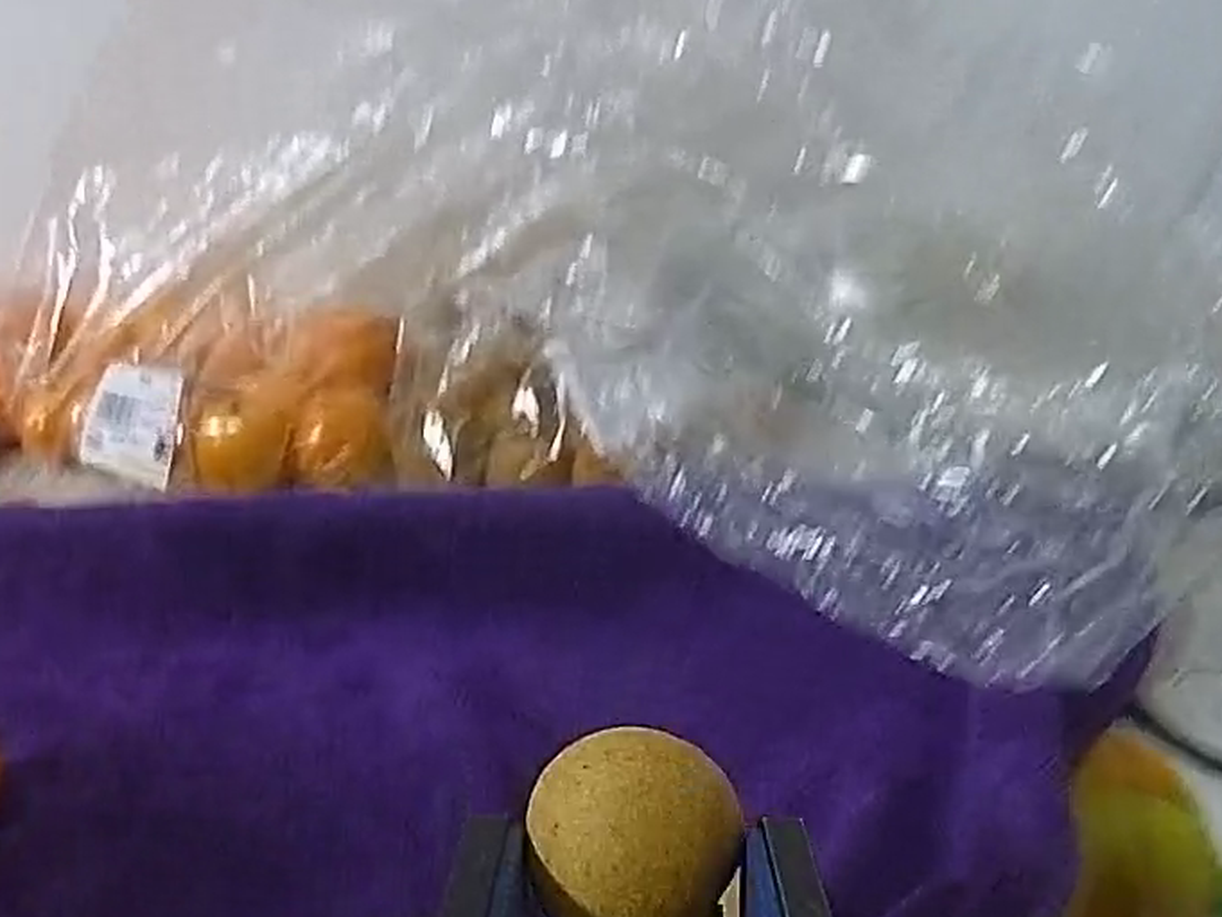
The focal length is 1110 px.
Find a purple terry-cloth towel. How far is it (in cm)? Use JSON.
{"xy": [248, 711], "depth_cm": 26.7}
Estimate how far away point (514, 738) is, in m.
0.25
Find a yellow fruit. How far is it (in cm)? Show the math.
Position in the image: (636, 817)
Edges: (533, 790), (721, 884)
Size in the image = sqrt((721 - 533)^2 + (884 - 790)^2) = 210 px
True size: about 2.3 cm
Distance = focal length * true size / size in the image = 1110 * 2.3 / 210 = 12.2 cm
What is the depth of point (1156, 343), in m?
0.21
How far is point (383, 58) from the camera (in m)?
0.33
